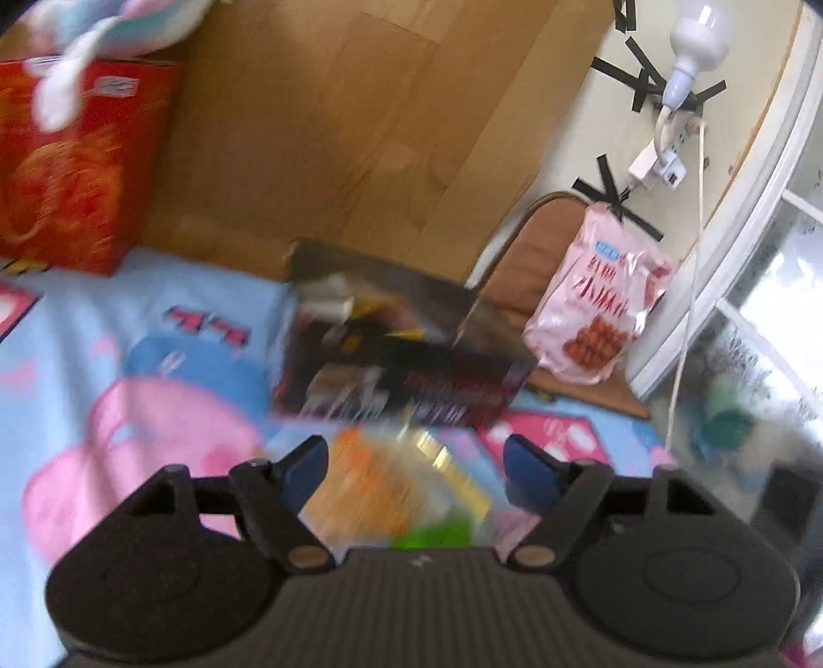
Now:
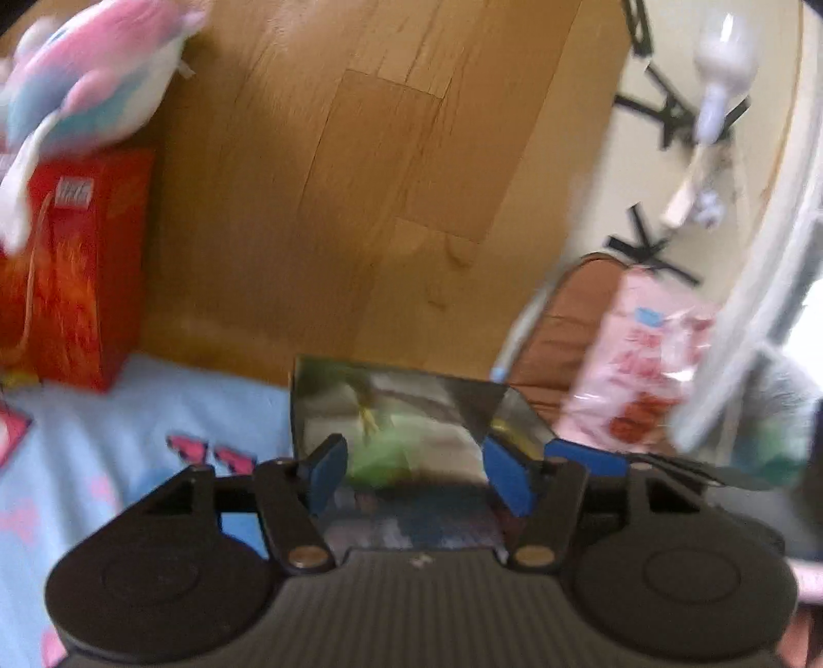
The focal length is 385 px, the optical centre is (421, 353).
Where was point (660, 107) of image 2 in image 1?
[634, 75]
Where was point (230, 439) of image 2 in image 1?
[225, 313]
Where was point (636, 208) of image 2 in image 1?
[602, 158]
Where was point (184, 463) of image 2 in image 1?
[181, 330]
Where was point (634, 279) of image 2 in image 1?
[596, 215]
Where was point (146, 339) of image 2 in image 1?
[148, 236]
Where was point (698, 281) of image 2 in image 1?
[659, 236]
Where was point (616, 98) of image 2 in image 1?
[594, 62]
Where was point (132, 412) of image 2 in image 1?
[135, 290]
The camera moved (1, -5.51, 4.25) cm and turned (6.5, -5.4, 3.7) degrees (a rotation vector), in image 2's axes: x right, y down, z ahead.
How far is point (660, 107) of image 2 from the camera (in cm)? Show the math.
Match in image 1: (634, 75)
Lens distortion: too large to triangulate
Depth ≈ 31.7 cm
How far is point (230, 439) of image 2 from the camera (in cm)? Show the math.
Match in image 1: (225, 313)
Lens distortion: too large to triangulate
Depth ≈ 26.7 cm
